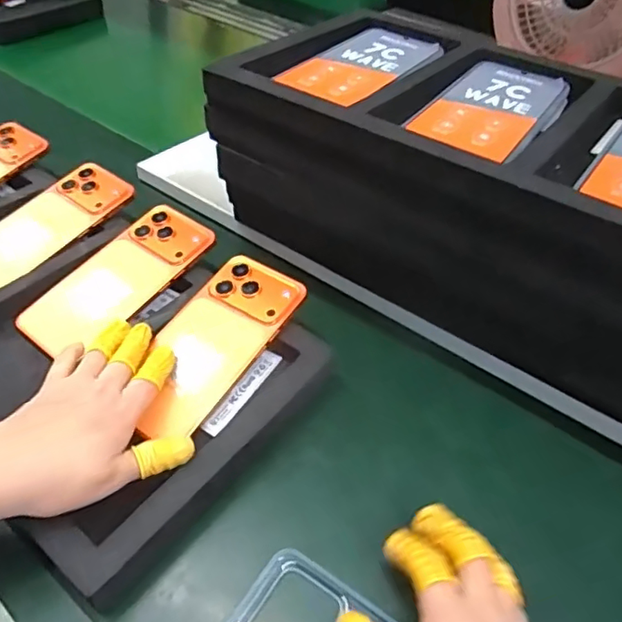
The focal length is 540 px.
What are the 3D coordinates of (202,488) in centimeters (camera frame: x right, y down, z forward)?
(-6.6, 10.8, 32.7)

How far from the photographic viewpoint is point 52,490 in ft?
0.95

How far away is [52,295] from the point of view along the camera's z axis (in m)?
0.45

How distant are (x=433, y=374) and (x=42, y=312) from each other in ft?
1.04

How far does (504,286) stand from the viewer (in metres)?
0.35

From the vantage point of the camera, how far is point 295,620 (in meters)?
0.31

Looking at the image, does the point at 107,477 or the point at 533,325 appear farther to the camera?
the point at 533,325

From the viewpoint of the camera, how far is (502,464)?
0.38 meters

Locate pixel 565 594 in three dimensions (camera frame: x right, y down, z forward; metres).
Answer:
(0.154, 0.171, 0.325)

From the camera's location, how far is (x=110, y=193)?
512 mm

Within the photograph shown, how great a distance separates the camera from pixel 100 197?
510mm

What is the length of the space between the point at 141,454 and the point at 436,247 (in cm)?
23.4

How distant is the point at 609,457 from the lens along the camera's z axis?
15.01 inches

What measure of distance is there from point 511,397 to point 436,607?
0.20m

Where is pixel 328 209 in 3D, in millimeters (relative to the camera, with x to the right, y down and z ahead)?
(13, -76, 404)

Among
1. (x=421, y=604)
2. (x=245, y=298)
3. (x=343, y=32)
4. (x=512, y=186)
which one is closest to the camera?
(x=421, y=604)

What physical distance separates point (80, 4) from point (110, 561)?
1.01 m

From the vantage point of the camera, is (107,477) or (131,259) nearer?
(107,477)

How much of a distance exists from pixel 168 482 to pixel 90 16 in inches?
38.71

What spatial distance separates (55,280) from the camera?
456mm

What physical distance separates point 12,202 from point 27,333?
16.5 centimetres

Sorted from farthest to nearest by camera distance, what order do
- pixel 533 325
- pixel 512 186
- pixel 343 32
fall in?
pixel 343 32, pixel 533 325, pixel 512 186

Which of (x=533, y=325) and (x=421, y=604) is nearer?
(x=421, y=604)
